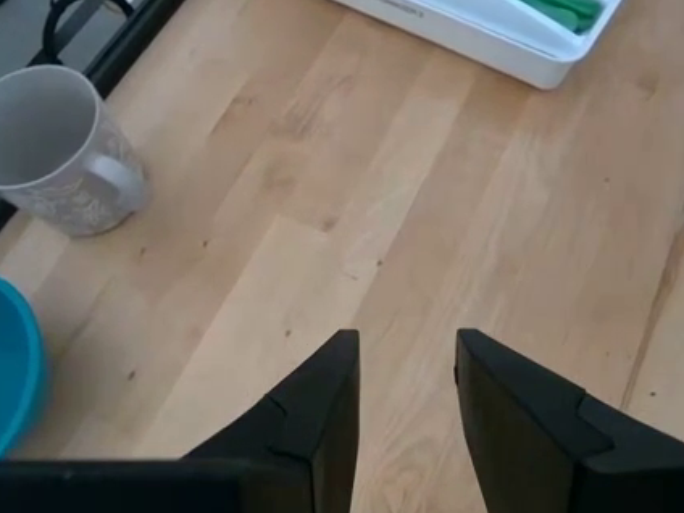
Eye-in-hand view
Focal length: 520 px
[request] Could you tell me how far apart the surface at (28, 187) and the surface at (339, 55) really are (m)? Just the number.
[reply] 0.277
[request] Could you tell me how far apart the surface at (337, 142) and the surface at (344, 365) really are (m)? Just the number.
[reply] 0.372
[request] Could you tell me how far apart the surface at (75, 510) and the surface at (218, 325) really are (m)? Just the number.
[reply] 0.362
